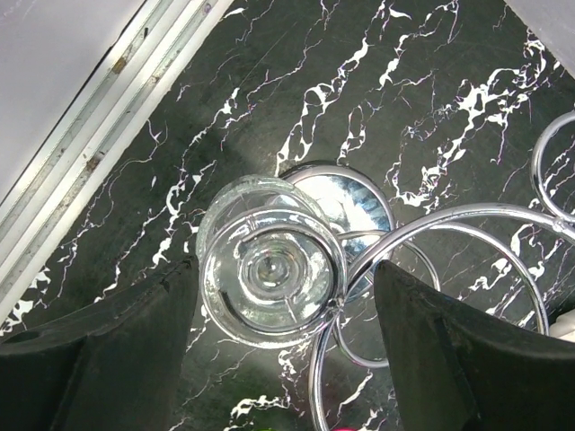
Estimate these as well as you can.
Q1. What is the distance between the camera and pixel [449, 358]?
A1. From the viewpoint of this photo, pixel [449, 358] is 3.1 in away.

Q2. So how far away from us is pixel [534, 92] in this picture?
A2. Looking through the camera, pixel [534, 92] is about 15.8 in away.

Q3. Pixel [281, 168] is how far from the camera?
A3. The picture puts pixel [281, 168] at a depth of 14.8 in.

Q4. Pixel [482, 401] or pixel [446, 200], which one's closer?
A4. Depth-wise, of pixel [446, 200] and pixel [482, 401], the nearer is pixel [482, 401].

Q5. Measure how far pixel [261, 366] and pixel [446, 200] are from each other.
A5. Measured in 3D, the distance from pixel [261, 366] to pixel [446, 200] is 10.4 in.

Q6. Work out how far pixel [261, 366] is from the camera's viewpoint.
A6. Measured from the camera, pixel [261, 366] is 16.3 in away.

Q7. Under 38 in from the camera, pixel [446, 184]? Answer yes or no.
A7. Yes

Q8. Please determine how far apart pixel [281, 168] and pixel [534, 92] are.
A8. The 3D distance between pixel [281, 168] and pixel [534, 92] comes to 10.9 in.

